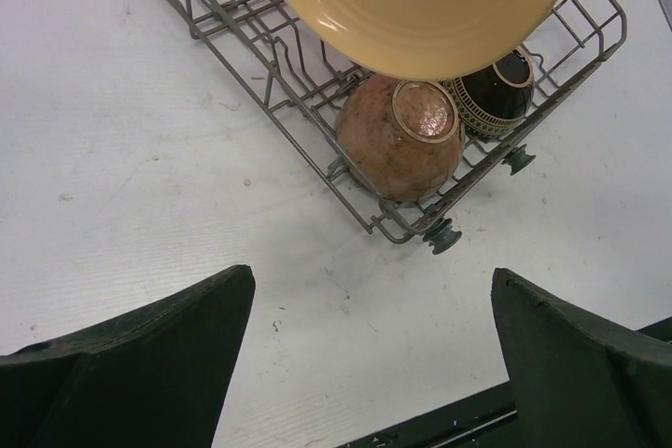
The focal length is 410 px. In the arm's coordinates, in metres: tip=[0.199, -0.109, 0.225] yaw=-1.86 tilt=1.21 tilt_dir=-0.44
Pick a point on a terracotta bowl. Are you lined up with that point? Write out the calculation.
Terracotta bowl: at (399, 137)
Spot straight below the gripper: (287, 317)
Offset right in the picture ~ 0.073 m
Offset up in the picture ~ 0.148 m
Picture right, in the arm's axes = (cos(yaw), sin(yaw)) = (cos(-1.86), sin(-1.86)) = (-0.285, -0.958)
Picture up, in the arm's axes = (-sin(yaw), cos(yaw)) = (0.958, -0.285)
Move = offset right * picture right + offset up * picture up = 0.073 * (-0.285, -0.958) + 0.148 * (0.958, -0.285) = (0.121, -0.112) m
New position = tip + move = (0.199, -0.109) + (0.121, -0.112) = (0.320, -0.221) m
Distance to move = sqrt(0.121**2 + (-0.112)**2) = 0.165 m
Lined up (within 0.02 m)? 0.165 >= 0.02, so no
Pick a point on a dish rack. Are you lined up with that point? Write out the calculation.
Dish rack: at (273, 33)
Spot straight below the gripper: (287, 317)
Offset right in the picture ~ -0.038 m
Offset up in the picture ~ 0.283 m
Picture right, in the arm's axes = (cos(yaw), sin(yaw)) = (cos(-1.86), sin(-1.86)) = (-0.285, -0.958)
Picture up, in the arm's axes = (-sin(yaw), cos(yaw)) = (0.958, -0.285)
Move = offset right * picture right + offset up * picture up = -0.038 * (-0.285, -0.958) + 0.283 * (0.958, -0.285) = (0.282, -0.044) m
New position = tip + move = (0.199, -0.109) + (0.282, -0.044) = (0.481, -0.153) m
Distance to move = sqrt(0.282**2 + (-0.044)**2) = 0.285 m
Lined up (within 0.02 m)? 0.285 >= 0.02, so no
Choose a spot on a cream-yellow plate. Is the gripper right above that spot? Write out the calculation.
Cream-yellow plate: at (415, 39)
Spot straight below the gripper: (287, 317)
Offset right in the picture ~ 0.043 m
Offset up in the picture ~ 0.160 m
Picture right, in the arm's axes = (cos(yaw), sin(yaw)) = (cos(-1.86), sin(-1.86)) = (-0.285, -0.958)
Picture up, in the arm's axes = (-sin(yaw), cos(yaw)) = (0.958, -0.285)
Move = offset right * picture right + offset up * picture up = 0.043 * (-0.285, -0.958) + 0.160 * (0.958, -0.285) = (0.141, -0.087) m
New position = tip + move = (0.199, -0.109) + (0.141, -0.087) = (0.340, -0.196) m
Distance to move = sqrt(0.141**2 + (-0.087)**2) = 0.166 m
Lined up (within 0.02 m)? 0.166 >= 0.02, so no
